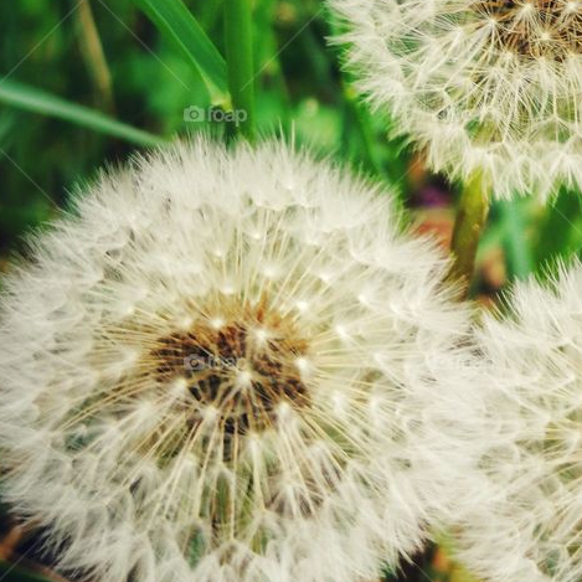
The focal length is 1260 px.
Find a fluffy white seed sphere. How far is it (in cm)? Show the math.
Position in the image: (225, 381)
Edges: (50, 537), (400, 225)
Size in pixels = √((400 − 50)² + (537 − 225)²) = 469 px
Physical size ≈ 4.3 cm
Depth = focal length × physical size / size in pixels = 1260 × 4.3 / 469 = 11.6 cm
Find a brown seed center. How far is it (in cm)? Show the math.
Position in the image: (238, 367)
Edges: (153, 354), (303, 377)
Size in pixels = √((303 − 153)² + (377 − 354)²) = 152 px
Physical size ≈ 1.4 cm
Depth = focal length × physical size / size in pixels = 1260 × 1.4 / 152 = 11.6 cm
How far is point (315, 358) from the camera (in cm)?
11.8
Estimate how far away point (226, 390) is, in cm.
11.5
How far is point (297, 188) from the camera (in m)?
0.123
